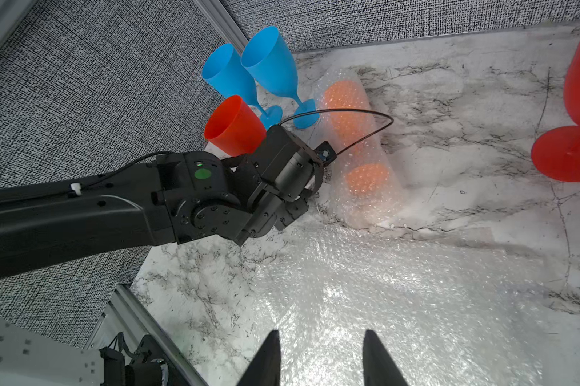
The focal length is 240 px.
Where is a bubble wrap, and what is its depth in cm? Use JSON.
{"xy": [440, 301], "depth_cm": 31.3}
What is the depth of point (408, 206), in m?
0.381
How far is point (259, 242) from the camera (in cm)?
49.2
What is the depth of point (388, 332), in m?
0.327
